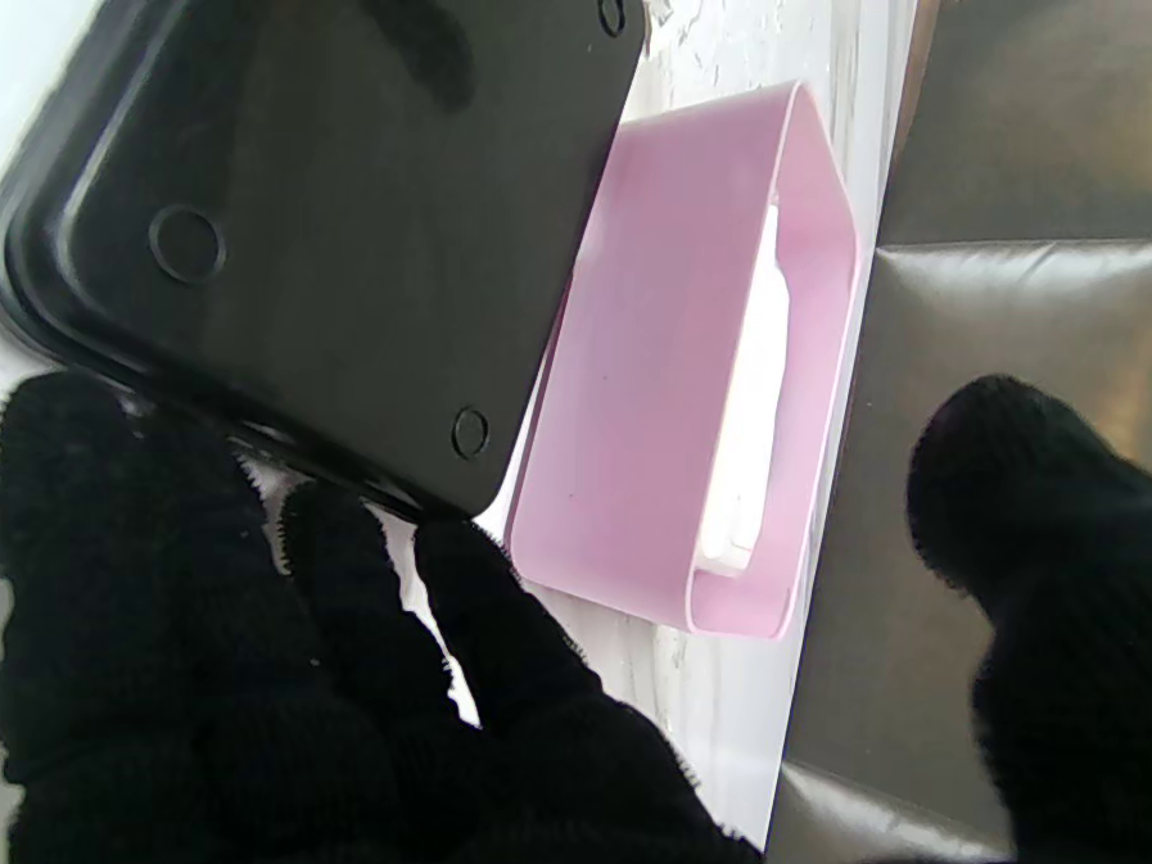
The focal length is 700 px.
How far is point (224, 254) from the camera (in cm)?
10.7
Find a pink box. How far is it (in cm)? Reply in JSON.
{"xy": [637, 374], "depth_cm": 20.8}
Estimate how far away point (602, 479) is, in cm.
20.8
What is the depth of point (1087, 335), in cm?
45.5
